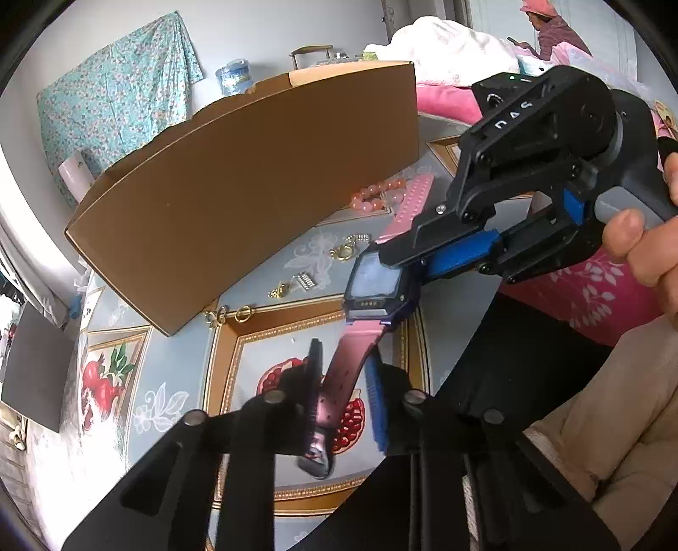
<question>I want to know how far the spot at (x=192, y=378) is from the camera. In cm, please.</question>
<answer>About 14.2 centimetres from the camera.</answer>
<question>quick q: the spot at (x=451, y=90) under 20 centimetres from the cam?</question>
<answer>No.</answer>
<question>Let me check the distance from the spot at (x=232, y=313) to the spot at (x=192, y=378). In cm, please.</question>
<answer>~5.4 centimetres</answer>
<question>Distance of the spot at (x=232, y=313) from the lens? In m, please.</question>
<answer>0.168 metres from the camera.</answer>
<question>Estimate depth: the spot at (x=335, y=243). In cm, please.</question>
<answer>About 19.2 centimetres.</answer>
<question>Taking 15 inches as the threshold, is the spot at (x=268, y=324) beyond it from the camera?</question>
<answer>No.</answer>
